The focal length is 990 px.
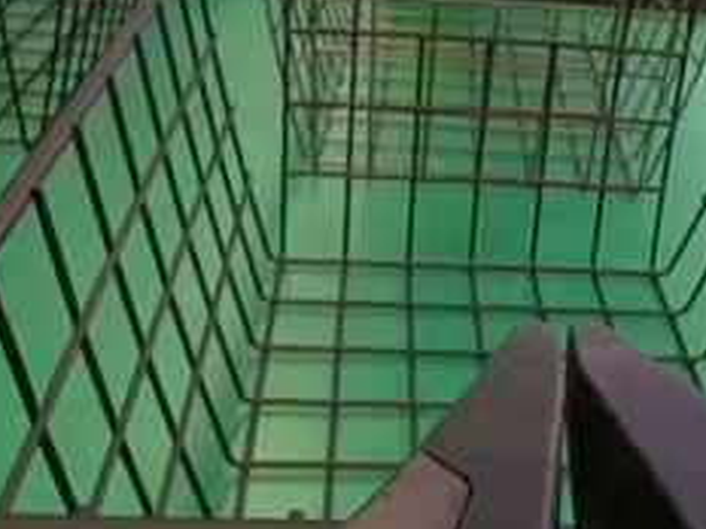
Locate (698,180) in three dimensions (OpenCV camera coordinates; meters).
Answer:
(0.174, -0.042, 0.477)

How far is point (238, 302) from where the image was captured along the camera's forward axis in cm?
36.4

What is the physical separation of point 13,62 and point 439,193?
26.7 cm

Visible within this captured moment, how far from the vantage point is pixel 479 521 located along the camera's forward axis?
0.064m

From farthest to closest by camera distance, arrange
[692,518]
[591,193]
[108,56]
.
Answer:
1. [591,193]
2. [108,56]
3. [692,518]

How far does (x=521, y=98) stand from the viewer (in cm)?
53.5

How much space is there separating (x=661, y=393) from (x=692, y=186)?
1.357 feet

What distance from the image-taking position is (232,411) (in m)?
0.327

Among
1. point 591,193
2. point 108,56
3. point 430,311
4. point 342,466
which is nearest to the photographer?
point 108,56

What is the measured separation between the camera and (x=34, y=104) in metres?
0.525

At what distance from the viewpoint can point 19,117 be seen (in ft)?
1.646

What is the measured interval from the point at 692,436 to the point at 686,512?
1.1 cm

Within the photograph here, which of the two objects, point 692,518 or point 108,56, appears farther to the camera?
point 108,56

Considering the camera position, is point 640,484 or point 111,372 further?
point 111,372

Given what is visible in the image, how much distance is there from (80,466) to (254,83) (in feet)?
0.995

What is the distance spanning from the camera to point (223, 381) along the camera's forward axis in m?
0.341

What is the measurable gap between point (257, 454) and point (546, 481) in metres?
0.249

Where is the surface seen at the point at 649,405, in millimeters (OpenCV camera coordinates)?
(25, 12, 81)

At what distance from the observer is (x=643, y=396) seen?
83mm

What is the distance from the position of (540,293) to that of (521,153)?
0.408ft

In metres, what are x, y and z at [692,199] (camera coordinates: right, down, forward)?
(0.164, -0.031, 0.461)

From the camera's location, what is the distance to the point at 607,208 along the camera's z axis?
1.473 ft

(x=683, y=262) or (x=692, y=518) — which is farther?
(x=683, y=262)
